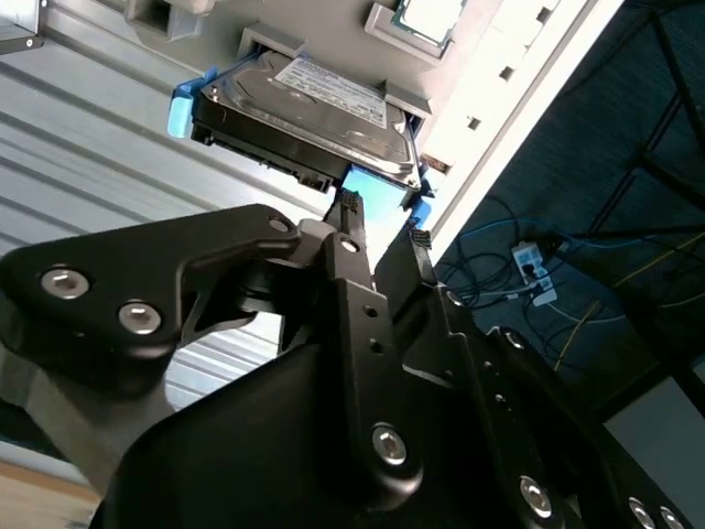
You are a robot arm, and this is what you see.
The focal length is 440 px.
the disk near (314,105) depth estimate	0.208 m
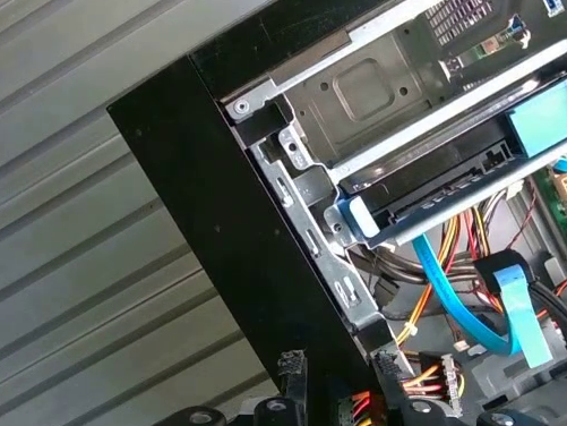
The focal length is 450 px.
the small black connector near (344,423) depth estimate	0.159 m
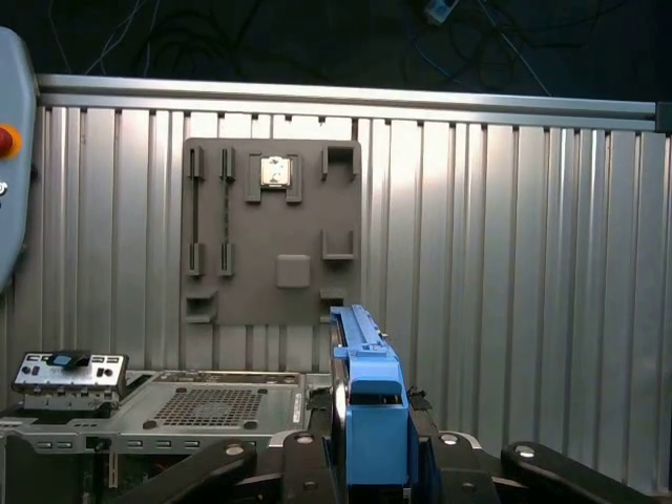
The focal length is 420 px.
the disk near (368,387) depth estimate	0.132 m
